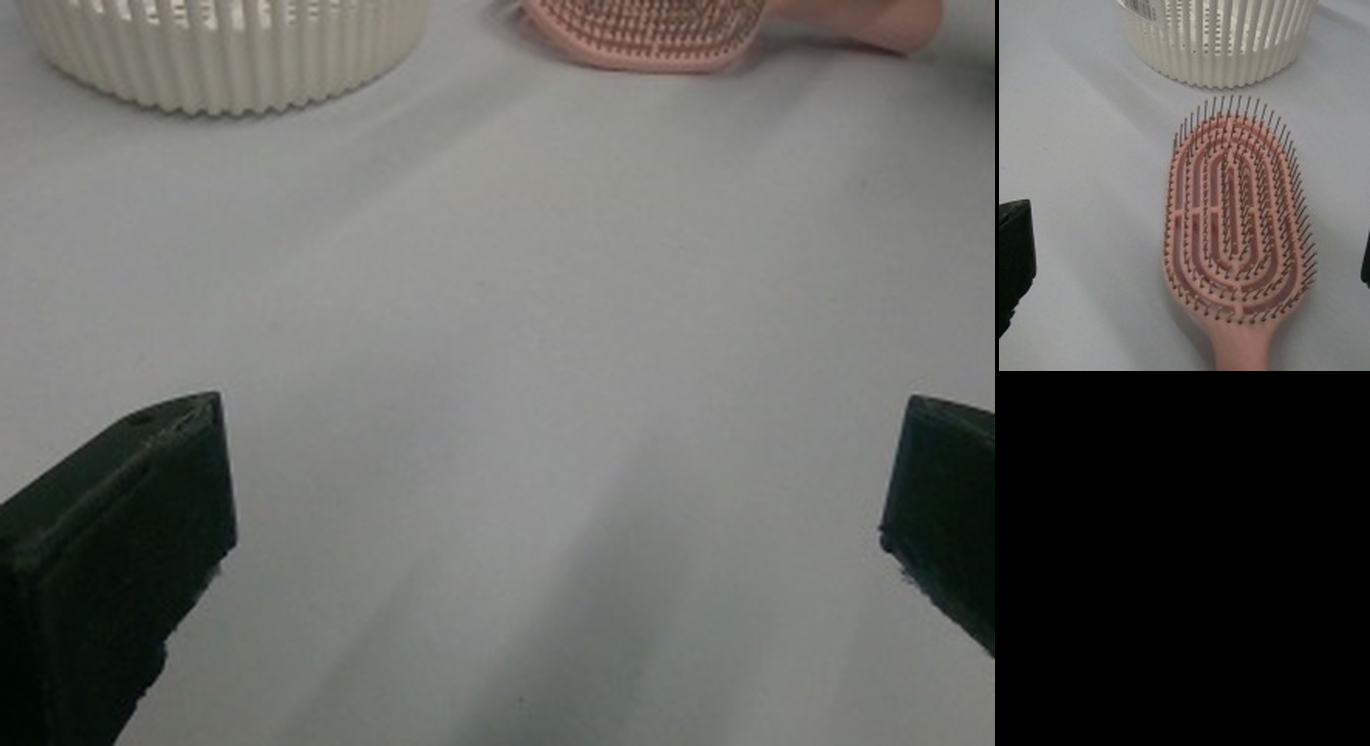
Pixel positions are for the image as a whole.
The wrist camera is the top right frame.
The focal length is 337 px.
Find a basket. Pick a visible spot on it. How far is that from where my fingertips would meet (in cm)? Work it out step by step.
Where the fingertips would meet: at (1190, 204), depth ≈ 11.2 cm
Basket: at (1219, 39), depth ≈ 20.0 cm
Ahead = object depth - fingertip depth = 20.0 - 11.2 = 8.8 cm
Right of the fingertips ≈ 2.4 cm
Down from the fingertips ≈ -9.3 cm
Distance = sqrt(ahead^2 + right^2 + down^2) = sqrt(8.8^2 + 2.4^2 + (-9.3)^2) = 13.0 cm
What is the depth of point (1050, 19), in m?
0.305
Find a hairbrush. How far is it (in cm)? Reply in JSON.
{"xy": [1234, 212], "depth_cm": 17.4}
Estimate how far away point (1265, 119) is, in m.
0.219
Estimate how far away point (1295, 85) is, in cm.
23.3
